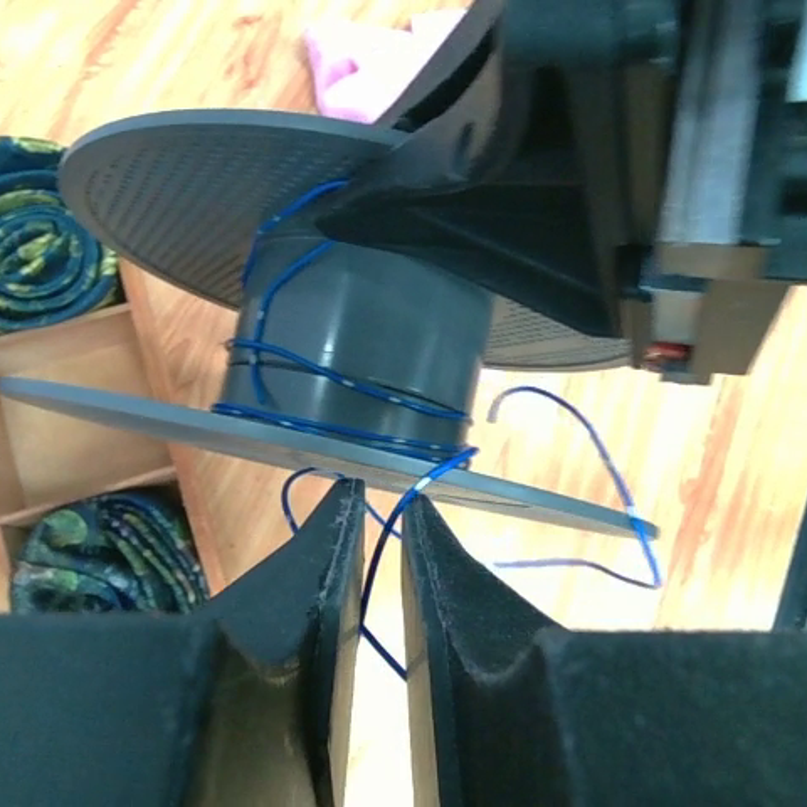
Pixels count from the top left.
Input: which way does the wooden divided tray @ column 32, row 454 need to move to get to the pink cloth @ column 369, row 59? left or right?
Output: Right
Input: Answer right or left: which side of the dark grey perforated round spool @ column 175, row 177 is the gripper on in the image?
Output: Right
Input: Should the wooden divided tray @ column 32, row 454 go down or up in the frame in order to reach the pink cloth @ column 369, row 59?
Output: Up
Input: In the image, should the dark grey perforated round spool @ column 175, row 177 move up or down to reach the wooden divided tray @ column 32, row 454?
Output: Down
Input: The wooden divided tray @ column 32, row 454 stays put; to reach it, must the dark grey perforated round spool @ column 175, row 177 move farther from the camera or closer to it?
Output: Farther
